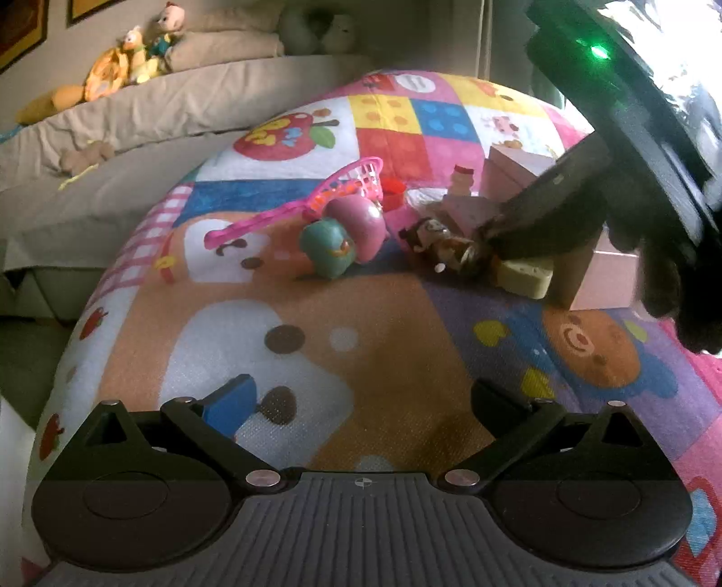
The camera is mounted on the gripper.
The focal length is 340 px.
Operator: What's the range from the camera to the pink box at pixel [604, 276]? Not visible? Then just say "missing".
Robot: Around 19.1cm
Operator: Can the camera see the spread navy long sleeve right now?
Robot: No
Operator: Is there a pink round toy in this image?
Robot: Yes
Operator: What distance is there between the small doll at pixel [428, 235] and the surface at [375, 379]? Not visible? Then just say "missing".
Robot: Around 11.7cm
